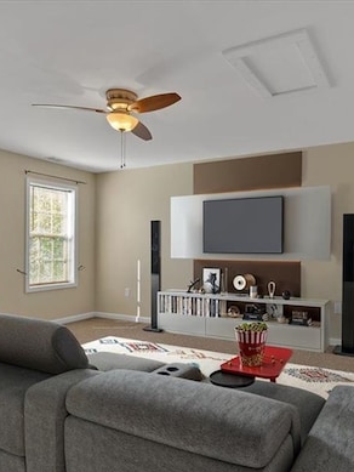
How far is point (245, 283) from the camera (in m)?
5.273
